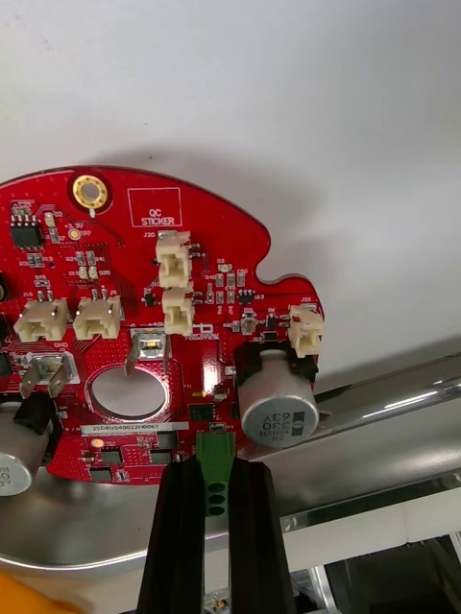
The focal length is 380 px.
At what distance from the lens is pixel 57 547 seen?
0.125 m

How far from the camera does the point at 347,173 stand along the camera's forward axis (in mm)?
90

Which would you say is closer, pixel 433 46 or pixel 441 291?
pixel 433 46

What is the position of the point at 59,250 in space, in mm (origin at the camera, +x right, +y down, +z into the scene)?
(-36, -10, 83)

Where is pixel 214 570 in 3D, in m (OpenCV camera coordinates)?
(-0.004, 0.158, 0.216)

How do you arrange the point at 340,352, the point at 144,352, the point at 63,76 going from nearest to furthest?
the point at 63,76, the point at 144,352, the point at 340,352

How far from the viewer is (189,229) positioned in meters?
0.083

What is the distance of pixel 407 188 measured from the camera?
9.4 centimetres

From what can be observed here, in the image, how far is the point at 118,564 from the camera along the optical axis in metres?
0.126

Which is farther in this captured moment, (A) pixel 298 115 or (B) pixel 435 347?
(B) pixel 435 347

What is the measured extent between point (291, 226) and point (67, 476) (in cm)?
10.9

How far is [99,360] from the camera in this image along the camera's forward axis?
9.9cm

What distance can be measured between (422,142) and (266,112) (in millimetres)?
38

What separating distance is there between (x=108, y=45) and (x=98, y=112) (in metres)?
0.012

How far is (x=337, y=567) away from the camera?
1.473ft

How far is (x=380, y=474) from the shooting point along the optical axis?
0.390 ft

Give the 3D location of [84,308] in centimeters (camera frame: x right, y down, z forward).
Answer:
(-3.2, 0.2, 8.7)

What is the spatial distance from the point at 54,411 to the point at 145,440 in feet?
0.093

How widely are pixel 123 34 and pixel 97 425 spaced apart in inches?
3.87

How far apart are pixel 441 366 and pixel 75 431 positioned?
12.0cm

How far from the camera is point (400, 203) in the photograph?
9.6 centimetres

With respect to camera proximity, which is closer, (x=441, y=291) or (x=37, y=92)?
(x=37, y=92)

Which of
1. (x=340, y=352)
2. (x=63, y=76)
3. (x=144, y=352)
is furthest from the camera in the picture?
(x=340, y=352)
